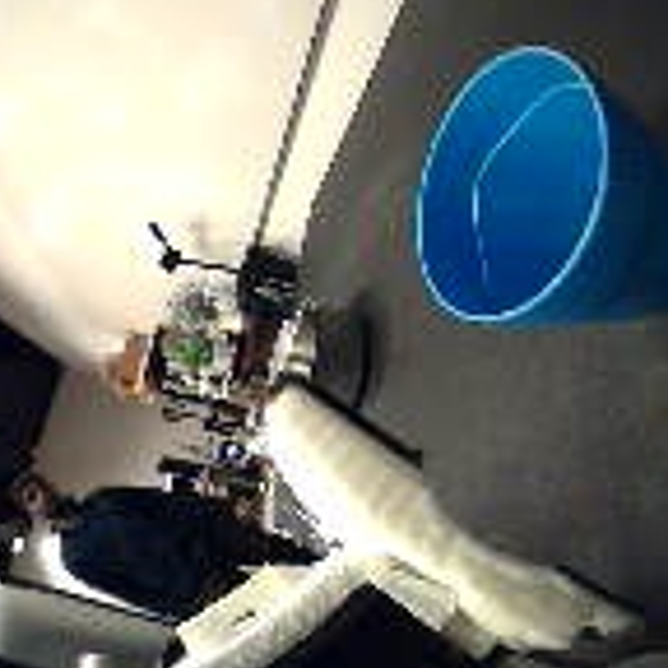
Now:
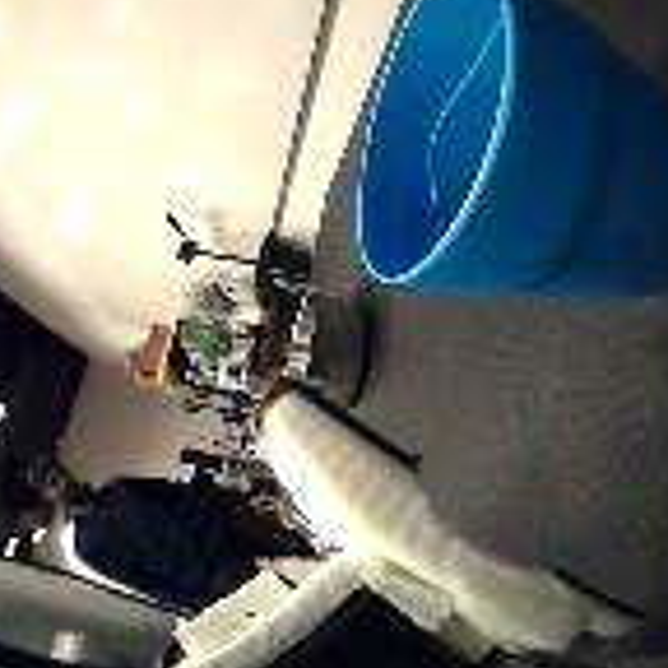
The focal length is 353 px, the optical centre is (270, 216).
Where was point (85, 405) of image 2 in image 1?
[59, 415]
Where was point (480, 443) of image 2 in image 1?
[487, 442]
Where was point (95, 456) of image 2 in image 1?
[70, 467]
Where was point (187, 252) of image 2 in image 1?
[169, 261]
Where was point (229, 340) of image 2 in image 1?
[211, 349]
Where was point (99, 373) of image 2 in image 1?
[74, 382]
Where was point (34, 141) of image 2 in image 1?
[13, 144]
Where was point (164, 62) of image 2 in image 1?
[150, 68]
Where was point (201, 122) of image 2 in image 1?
[186, 129]
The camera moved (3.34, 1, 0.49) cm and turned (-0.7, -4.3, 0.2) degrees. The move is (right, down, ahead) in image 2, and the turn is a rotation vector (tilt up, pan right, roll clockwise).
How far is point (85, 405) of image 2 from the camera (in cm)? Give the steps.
In image 1: (59, 415)
Lens distortion: too large to triangulate
Depth ~ 508.2 cm
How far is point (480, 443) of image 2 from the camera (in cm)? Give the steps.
In image 1: (487, 442)
Lens distortion: too large to triangulate
Depth ~ 18.7 cm
